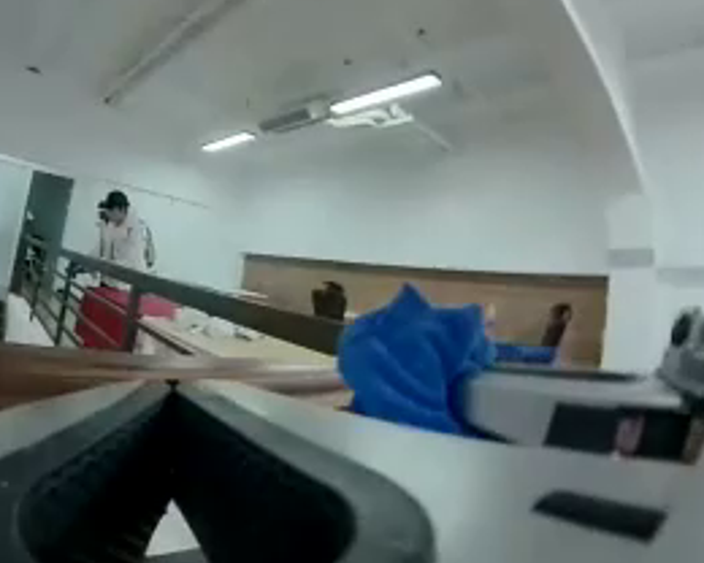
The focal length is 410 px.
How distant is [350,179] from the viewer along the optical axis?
604.3 centimetres

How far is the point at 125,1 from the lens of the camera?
312.0 cm

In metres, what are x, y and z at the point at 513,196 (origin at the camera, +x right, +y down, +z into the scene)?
(1.782, -0.852, 4.689)

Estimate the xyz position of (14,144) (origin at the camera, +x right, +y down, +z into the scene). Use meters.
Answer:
(-4.932, -1.917, 4.459)

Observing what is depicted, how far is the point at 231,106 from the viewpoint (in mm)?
5513

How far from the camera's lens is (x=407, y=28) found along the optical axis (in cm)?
355.5

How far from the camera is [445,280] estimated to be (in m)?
5.208

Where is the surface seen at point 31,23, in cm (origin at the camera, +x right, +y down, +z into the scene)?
(-364.2, -308.3, 318.5)

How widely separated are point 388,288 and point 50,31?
18.197ft

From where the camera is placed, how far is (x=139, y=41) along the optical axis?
3.931 m

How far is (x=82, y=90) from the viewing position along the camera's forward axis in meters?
4.980

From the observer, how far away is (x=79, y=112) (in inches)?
198.87

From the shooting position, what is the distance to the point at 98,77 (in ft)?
15.659

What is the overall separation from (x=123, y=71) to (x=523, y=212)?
17.799ft
